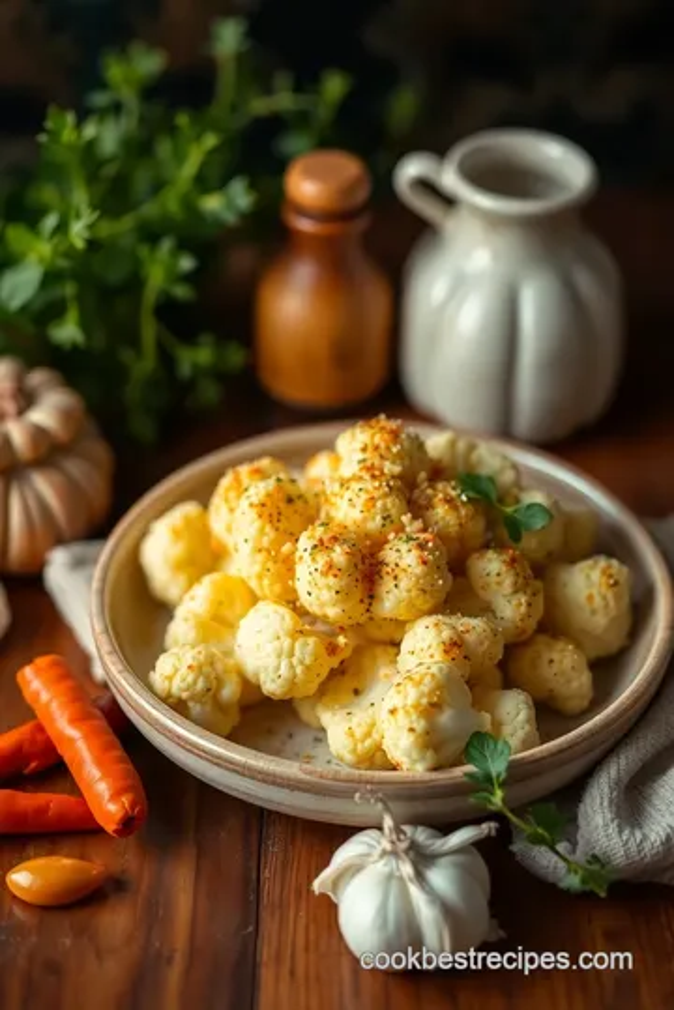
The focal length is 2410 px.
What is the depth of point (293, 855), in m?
0.901
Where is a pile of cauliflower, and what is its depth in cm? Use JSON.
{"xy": [380, 601], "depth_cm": 89.2}
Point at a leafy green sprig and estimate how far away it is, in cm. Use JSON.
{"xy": [534, 818], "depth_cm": 86.9}
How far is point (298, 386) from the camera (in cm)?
111.4
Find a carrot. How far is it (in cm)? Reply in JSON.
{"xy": [85, 745], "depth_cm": 91.6}
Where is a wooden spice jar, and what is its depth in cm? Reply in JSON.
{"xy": [324, 292], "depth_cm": 108.5}
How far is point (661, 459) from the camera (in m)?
1.099
